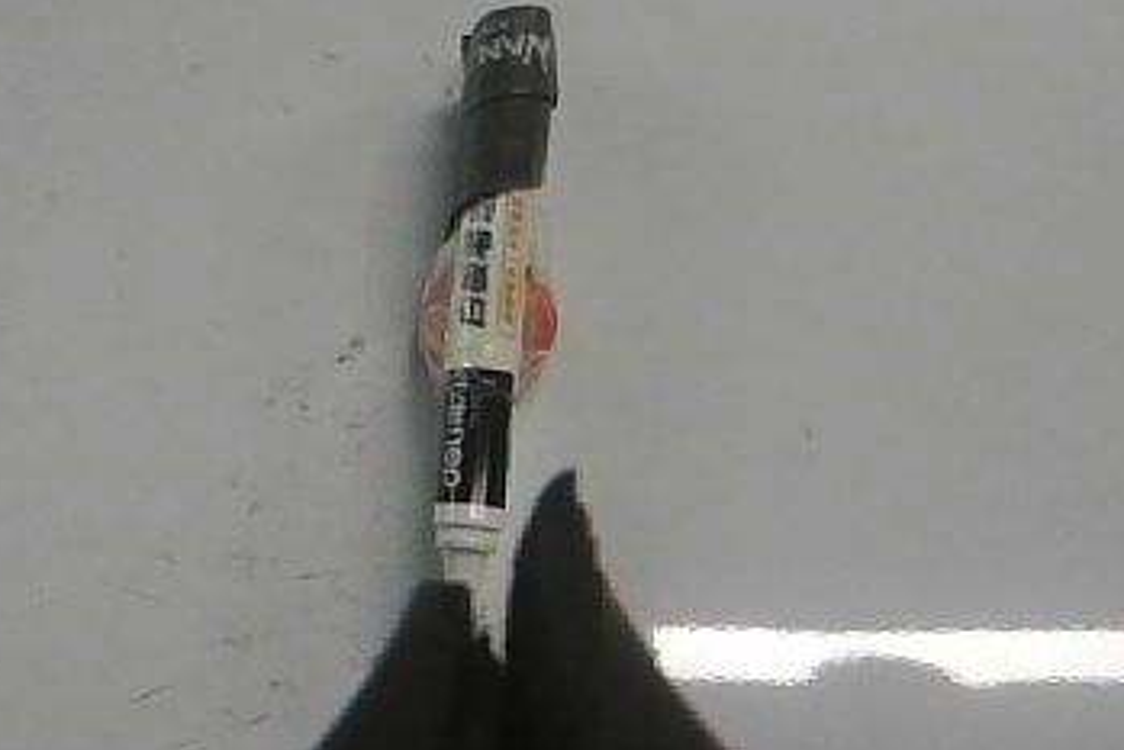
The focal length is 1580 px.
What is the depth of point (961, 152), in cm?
36.0
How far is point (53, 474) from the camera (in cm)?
34.2
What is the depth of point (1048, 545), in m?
0.34
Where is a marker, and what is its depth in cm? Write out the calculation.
Position in the image: (497, 307)
Opposite edges: (485, 571), (493, 11)
Span in the image = √((493 - 485)² + (571 - 11)²) = 560 px
Physical span ≈ 11.9 cm
Distance = focal length · physical span / span in the image = 1580 · 11.9 / 560 = 33.6 cm
